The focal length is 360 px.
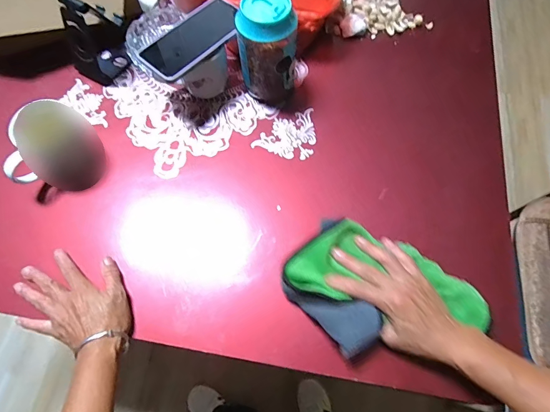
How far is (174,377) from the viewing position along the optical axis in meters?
1.134

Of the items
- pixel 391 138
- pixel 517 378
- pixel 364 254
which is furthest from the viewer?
pixel 391 138

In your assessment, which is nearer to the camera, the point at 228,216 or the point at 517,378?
the point at 517,378

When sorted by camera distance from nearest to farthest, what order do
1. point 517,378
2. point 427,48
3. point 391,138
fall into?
point 517,378
point 391,138
point 427,48

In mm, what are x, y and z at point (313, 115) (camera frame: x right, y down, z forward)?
(61, -143, 564)

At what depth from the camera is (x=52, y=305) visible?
1.420 feet

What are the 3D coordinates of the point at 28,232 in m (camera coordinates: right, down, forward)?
(-0.339, 0.037, 0.491)

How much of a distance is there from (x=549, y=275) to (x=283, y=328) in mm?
680

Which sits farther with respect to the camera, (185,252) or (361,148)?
(361,148)

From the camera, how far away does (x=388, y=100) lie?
57.2 cm

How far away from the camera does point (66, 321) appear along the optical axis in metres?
0.422

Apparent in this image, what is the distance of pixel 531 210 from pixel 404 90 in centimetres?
50.7

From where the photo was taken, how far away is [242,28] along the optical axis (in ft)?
1.536

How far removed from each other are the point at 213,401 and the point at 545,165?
1.521 metres

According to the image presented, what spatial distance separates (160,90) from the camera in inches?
23.18

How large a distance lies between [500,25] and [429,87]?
5.064ft

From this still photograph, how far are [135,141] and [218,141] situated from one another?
127 millimetres

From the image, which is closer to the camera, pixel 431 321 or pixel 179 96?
pixel 431 321

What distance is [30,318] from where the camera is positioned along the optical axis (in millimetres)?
441

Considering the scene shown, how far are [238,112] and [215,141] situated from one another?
6.4cm

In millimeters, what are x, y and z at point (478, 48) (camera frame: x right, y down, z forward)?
(337, -262, 591)

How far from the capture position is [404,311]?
38.6 cm

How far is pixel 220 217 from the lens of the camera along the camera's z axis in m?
0.501
